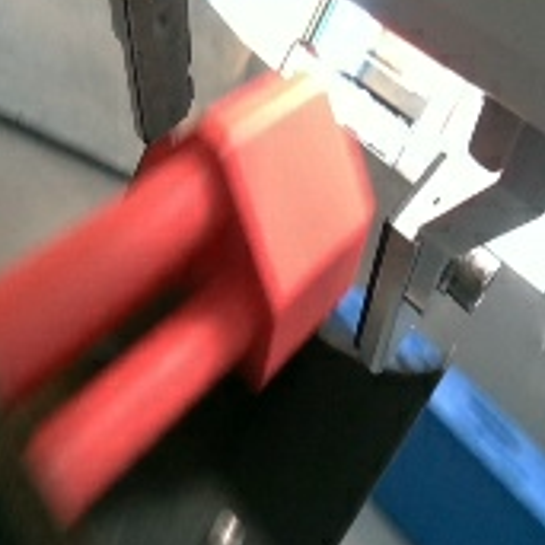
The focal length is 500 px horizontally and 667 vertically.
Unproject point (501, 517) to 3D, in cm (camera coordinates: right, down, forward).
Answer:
(10.6, 8.5, 23.2)

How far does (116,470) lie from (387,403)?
78 mm

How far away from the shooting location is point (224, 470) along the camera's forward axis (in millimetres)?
161

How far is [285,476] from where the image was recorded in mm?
153

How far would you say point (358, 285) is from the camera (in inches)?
23.15

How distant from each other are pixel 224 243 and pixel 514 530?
18.8cm

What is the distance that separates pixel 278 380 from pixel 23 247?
124mm

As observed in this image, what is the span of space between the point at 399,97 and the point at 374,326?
2.224 meters

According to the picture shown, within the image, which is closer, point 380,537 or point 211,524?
point 211,524

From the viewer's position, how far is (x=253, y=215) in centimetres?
11.5

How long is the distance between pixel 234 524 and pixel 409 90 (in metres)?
2.245

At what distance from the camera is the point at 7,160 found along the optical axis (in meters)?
0.264

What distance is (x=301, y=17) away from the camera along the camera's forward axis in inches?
109.56

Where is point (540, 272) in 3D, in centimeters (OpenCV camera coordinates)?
(80.9, 0.2, 156.2)

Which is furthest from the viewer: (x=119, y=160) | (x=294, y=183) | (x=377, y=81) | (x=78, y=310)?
(x=377, y=81)

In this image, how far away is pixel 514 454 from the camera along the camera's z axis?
0.311 meters

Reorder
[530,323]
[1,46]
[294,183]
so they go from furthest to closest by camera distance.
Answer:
[530,323] > [1,46] > [294,183]

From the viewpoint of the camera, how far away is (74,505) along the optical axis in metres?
0.096

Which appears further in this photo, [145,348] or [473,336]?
[473,336]

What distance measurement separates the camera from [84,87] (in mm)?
365

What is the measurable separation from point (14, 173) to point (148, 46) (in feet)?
0.479

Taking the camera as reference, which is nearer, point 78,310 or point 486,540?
point 78,310

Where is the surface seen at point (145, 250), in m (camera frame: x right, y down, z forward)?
(-0.027, -0.004, 0.104)
